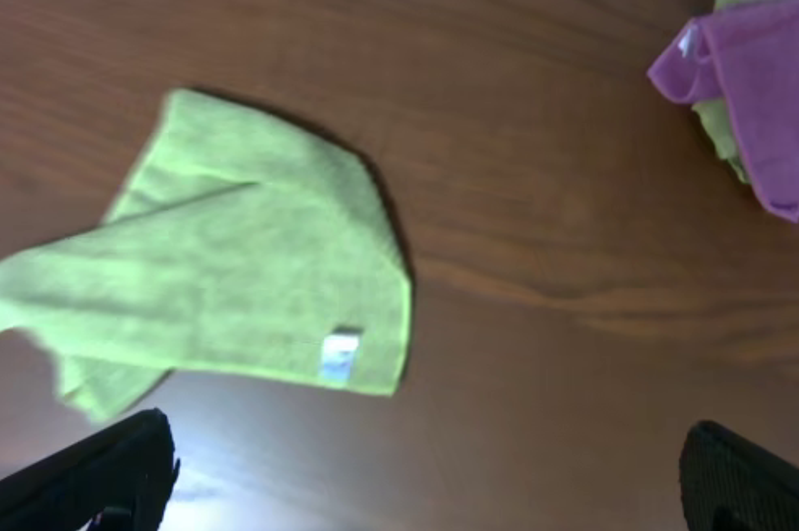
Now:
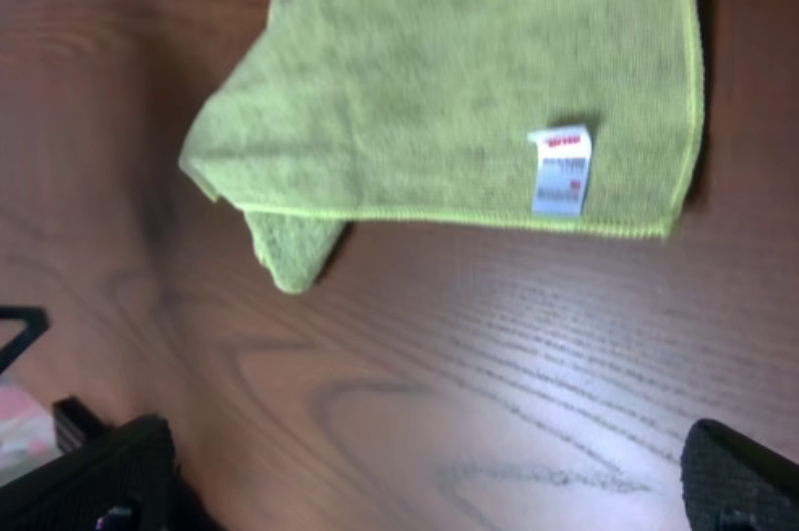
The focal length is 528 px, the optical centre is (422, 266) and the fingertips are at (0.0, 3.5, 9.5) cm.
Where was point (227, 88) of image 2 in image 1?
[63, 250]
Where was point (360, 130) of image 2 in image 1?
[208, 311]
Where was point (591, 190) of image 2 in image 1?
[353, 367]
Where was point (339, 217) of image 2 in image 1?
[171, 366]
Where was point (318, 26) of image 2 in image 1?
[189, 238]
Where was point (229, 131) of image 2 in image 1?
[58, 284]
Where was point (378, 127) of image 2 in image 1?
[220, 311]
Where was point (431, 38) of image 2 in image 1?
[270, 267]
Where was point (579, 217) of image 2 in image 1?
[346, 381]
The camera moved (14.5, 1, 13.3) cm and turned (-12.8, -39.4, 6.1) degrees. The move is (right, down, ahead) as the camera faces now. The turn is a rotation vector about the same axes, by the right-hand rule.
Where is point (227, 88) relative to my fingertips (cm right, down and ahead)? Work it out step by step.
In image 1: (63, 250)
Lens distortion: small
Without the rotation = (63, 250) rotated by (12.8, 39.4, -6.1) degrees = (462, 153)
Shift in x = 462 - 227 = 235 px
Pixels from centre = 462 - 422 = 40 px
Depth = (focal length · move right - pixels from centre · move ahead) / shift = (528 · 14.5 - 40 · 13.3) / 235 = (7656 - 532) / 235 = 7124 / 235 = 30.3 cm
Right of the camera = (x - centre x) · depth / focal length = (227 - 422) · 30.3 / 528 = -11.2 cm
Down from the camera = (y - centre y) · depth / focal length = (88 - 266) · 30.3 / 528 = -10.2 cm
Offset = (right, down, depth) - fingertips = (-11.2, -10.2, 30.3) - (0.0, 3.5, 9.5) = (-11.2, -13.7, 20.8) cm
Between the fingers? no
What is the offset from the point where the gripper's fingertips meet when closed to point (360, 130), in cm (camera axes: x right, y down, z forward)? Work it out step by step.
In image 1: (208, 311)
Lens distortion: small
Without the rotation = (208, 311) rotated by (12.8, 39.4, -6.1) degrees = (587, 190)
Shift in x = 587 - 360 = 227 px
Pixels from centre = 587 - 422 = 165 px
Depth = (focal length · move right - pixels from centre · move ahead) / shift = (528 · 14.5 - 165 · 13.3) / 227 = (7656 - 2194.5) / 227 = 5461.5 / 227 = 24.1 cm
Right of the camera = (x - centre x) · depth / focal length = (360 - 422) · 24.1 / 528 = -2.8 cm
Down from the camera = (y - centre y) · depth / focal length = (130 - 266) · 24.1 / 528 = -6.2 cm
Offset = (right, down, depth) - fingertips = (-2.8, -6.2, 24.1) - (0.0, 3.5, 9.5) = (-2.8, -9.7, 14.6) cm
Between the fingers? no
